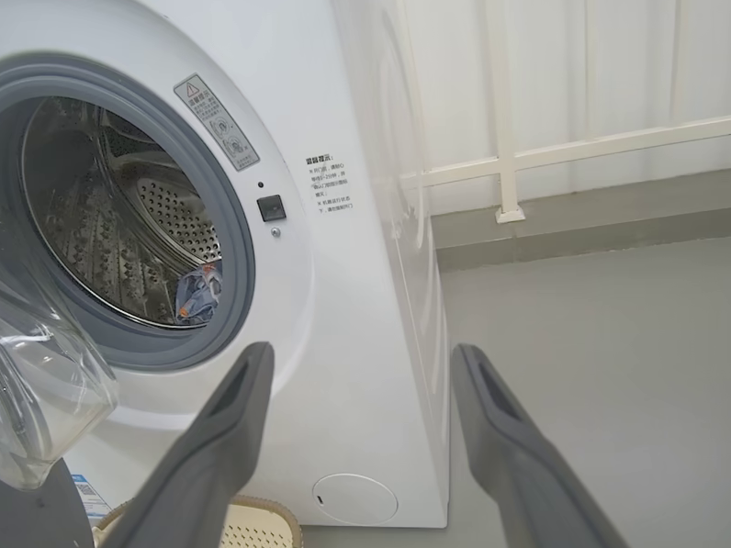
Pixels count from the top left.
Input: What's the distance to the clothes from the camera position?
Output: In this image, the depth of the clothes is roughly 0.593 metres.
Input: How far is the spot at <266, 65> from where the picture was taken?
Output: The photo places the spot at <266, 65> at a depth of 0.343 metres.
Input: Estimate how far from the lens the spot at <607, 234> is.
Output: From where the picture was taken, the spot at <607, 234> is about 1.153 metres away.
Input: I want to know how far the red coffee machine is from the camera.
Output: I can't tell, because I don't see any red coffee machine.
